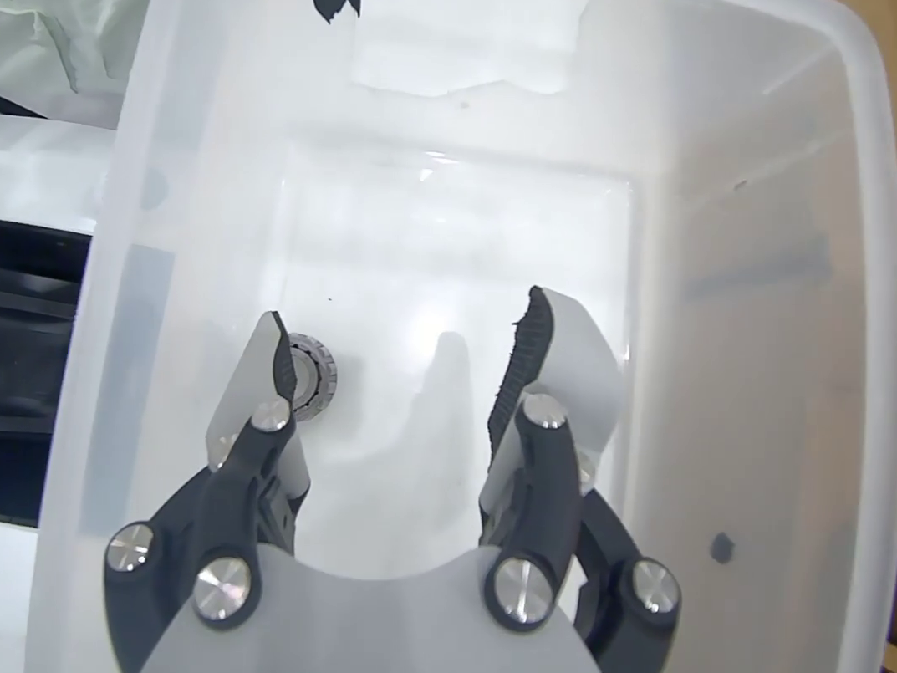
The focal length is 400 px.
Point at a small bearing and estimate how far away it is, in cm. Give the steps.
Position in the image: (313, 382)
Edges: (311, 337), (316, 416)
Size in the image = √((316 − 311)² + (416 − 337)²) = 79 px
True size ≈ 3.4 cm
Distance from the camera = focal length × true size / size in the image = 400 × 3.4 / 79 = 17.2 cm
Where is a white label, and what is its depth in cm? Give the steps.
Position in the image: (462, 33)
Edges: (361, 14), (574, 50)
Size in the image = √((574 − 361)² + (50 − 14)²) = 216 px
True size ≈ 6.7 cm
Distance from the camera = focal length × true size / size in the image = 400 × 6.7 / 216 = 12.4 cm
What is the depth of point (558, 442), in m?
0.076
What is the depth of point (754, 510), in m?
0.120
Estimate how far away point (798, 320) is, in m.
0.116
